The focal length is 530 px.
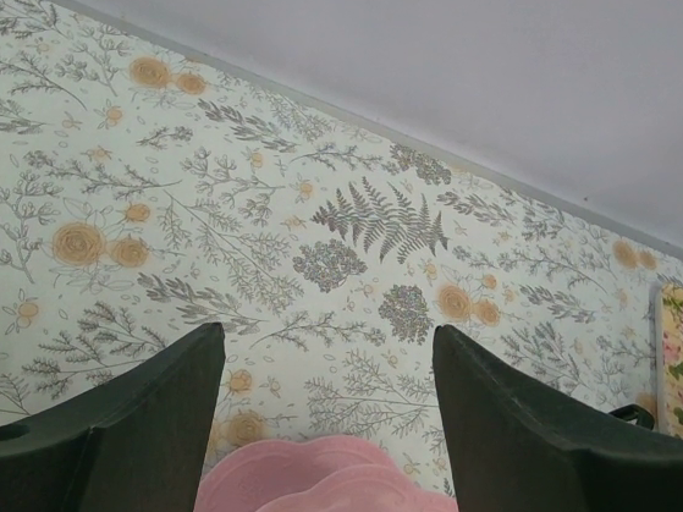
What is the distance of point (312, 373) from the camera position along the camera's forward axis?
45.5cm

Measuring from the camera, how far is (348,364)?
471 millimetres

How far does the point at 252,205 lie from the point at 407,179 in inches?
7.40

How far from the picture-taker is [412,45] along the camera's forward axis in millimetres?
529

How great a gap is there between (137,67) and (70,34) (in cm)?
6.9

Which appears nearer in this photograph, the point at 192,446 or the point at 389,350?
the point at 192,446

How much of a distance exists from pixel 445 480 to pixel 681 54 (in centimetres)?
45.1

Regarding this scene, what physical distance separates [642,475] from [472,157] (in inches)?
24.71

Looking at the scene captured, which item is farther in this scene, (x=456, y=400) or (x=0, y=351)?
(x=0, y=351)

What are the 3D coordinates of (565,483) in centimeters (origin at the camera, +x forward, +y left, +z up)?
(6.7, -2.9, -2.9)

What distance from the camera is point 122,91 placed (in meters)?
0.507

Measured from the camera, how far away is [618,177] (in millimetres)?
651

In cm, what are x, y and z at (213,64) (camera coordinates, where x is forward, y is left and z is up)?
(56.3, 13.7, 20.5)

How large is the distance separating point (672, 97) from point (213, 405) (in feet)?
1.913

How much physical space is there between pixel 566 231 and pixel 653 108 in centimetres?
17.0

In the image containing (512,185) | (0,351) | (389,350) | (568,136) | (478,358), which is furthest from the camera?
(512,185)

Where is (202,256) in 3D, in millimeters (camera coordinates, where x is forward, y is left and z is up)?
(464, 123, 0)

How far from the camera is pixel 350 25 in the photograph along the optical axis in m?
0.519

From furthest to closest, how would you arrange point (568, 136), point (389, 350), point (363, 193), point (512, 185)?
point (512, 185) > point (568, 136) > point (363, 193) > point (389, 350)

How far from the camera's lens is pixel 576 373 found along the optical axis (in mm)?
566

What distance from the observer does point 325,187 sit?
54.8cm

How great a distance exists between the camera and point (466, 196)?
619 mm
